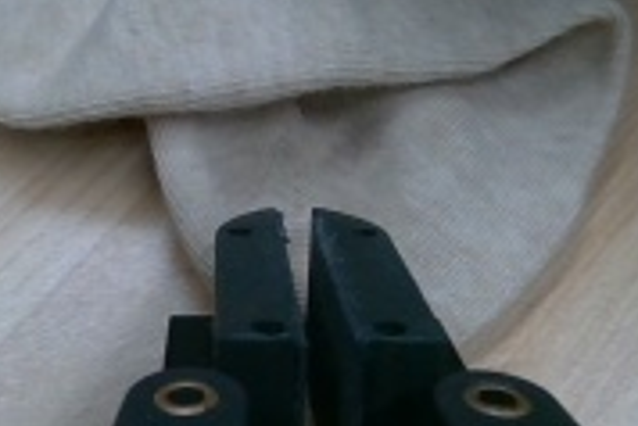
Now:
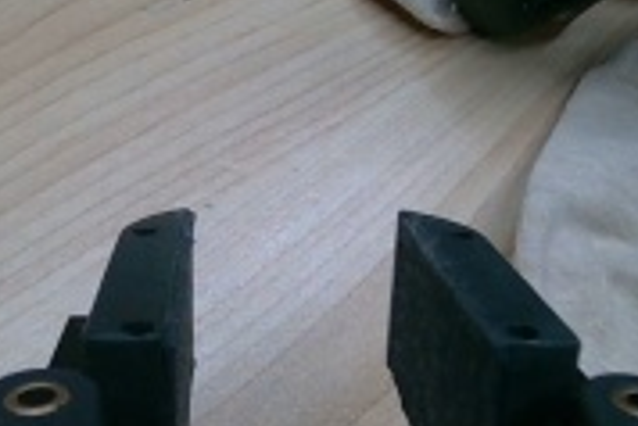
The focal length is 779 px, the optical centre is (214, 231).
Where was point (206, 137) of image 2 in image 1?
out of view
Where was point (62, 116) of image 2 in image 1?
out of view
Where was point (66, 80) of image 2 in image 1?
out of view
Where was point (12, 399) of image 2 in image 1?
on the gripper
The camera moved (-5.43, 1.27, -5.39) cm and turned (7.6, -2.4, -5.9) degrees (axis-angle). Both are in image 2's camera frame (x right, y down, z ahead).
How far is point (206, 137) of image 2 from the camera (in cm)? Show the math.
In image 1: out of view, so can't triangulate
Depth: about 18.9 cm
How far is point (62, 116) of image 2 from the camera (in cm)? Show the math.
In image 1: out of view, so can't triangulate
Depth: about 19.1 cm
